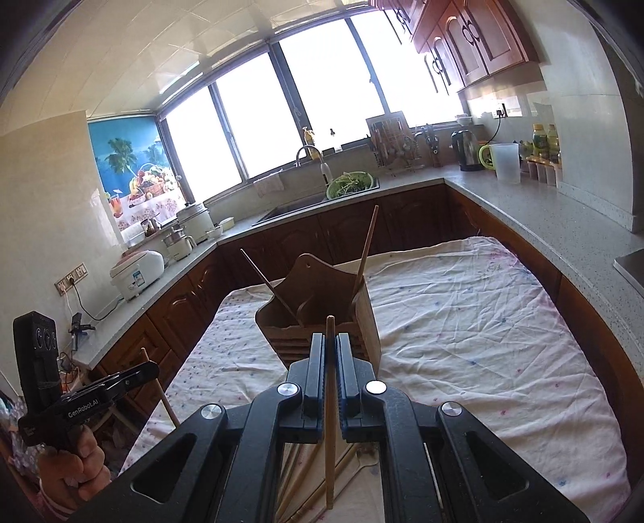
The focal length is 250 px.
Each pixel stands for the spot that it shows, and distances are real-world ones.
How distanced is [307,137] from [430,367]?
1.759 meters

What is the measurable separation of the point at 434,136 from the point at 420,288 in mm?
1302

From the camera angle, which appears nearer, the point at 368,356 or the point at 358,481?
the point at 358,481

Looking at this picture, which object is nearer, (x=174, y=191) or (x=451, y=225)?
(x=451, y=225)

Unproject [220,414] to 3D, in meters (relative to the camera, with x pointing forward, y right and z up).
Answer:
(0.061, -0.032, -0.041)

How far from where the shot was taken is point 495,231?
639mm

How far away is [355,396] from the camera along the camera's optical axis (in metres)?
0.074

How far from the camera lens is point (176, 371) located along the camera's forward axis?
1020mm

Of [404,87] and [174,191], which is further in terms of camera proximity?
[174,191]

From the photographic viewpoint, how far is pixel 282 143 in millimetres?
1837

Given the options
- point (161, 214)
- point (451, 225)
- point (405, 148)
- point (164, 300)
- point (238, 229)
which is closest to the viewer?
point (164, 300)

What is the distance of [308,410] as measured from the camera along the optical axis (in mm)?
72

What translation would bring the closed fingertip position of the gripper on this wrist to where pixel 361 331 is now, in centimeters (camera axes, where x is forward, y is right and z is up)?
(16.0, 3.9, -3.0)

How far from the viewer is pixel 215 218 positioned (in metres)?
2.077

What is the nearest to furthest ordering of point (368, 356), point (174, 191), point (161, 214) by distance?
point (368, 356), point (161, 214), point (174, 191)

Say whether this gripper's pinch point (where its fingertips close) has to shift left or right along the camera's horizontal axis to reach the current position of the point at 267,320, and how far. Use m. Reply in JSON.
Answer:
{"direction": "left", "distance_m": 0.088}

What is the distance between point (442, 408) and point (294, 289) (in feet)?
1.031

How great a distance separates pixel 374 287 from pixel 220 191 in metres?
2.100

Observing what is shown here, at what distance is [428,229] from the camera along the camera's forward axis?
125.0 cm

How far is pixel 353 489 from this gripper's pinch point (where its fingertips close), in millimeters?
217

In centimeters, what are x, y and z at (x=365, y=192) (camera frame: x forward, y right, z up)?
(126.4, 20.5, 44.7)

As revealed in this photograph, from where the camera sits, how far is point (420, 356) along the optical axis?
34.4 centimetres

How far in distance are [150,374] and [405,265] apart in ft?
1.771

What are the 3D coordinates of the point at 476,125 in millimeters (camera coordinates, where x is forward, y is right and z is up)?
(1342, 1106, 1117)

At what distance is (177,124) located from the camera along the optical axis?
5.923ft

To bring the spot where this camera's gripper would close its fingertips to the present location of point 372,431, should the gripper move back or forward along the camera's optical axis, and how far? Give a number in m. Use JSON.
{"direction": "back", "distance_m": 0.065}

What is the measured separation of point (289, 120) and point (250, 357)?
6.306 feet
